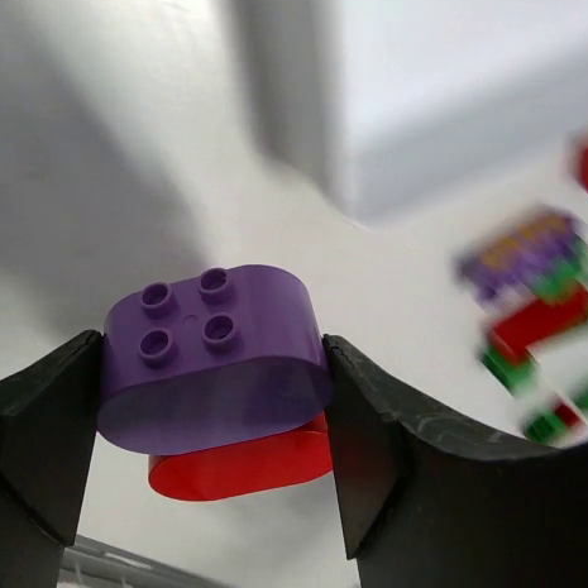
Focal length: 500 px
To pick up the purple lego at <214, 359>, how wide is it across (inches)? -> approximately 2.2 in
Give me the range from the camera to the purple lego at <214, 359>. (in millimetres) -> approximately 114 mm
